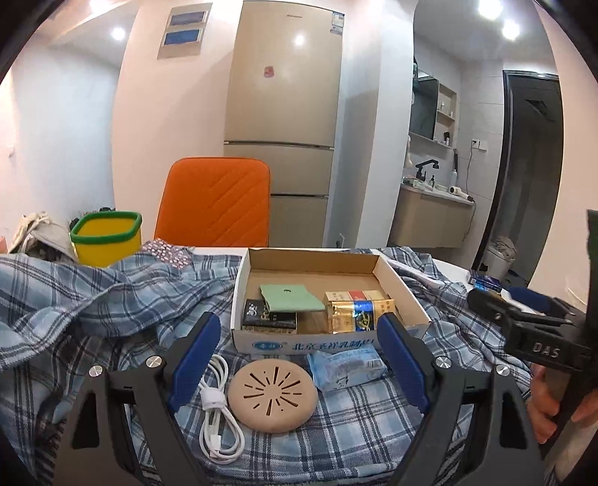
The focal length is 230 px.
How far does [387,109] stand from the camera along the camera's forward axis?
1051 mm

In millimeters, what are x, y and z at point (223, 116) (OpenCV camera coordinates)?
(-498, -900, 1266)

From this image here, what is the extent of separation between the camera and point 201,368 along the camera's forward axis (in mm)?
83

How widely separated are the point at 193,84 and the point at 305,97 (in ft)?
2.824

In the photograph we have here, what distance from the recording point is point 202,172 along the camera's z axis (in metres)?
0.609

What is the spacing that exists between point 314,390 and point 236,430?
8.0 centimetres

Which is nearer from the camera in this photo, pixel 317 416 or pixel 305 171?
pixel 317 416

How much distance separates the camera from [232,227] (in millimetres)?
630

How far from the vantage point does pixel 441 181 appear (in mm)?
1793

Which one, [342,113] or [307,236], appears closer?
[307,236]

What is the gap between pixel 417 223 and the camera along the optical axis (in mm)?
1409

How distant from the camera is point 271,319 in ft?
0.855

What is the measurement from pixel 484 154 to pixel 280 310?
2.188 metres

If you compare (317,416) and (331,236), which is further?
(331,236)

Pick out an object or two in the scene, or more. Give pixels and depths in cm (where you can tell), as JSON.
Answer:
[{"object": "round tan disc", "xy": [272, 398], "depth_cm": 17.5}, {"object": "green pouch", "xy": [289, 298], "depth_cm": 29.5}, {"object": "orange chair", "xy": [216, 202], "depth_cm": 62.2}, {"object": "open cardboard box", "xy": [400, 286], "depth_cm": 33.0}, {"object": "white cable", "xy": [216, 407]}, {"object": "blue tissue pack", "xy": [345, 366], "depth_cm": 20.2}]

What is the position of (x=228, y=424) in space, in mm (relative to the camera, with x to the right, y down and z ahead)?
(-61, 150, 152)

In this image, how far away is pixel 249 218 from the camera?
0.616 m

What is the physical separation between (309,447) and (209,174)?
66.6 centimetres
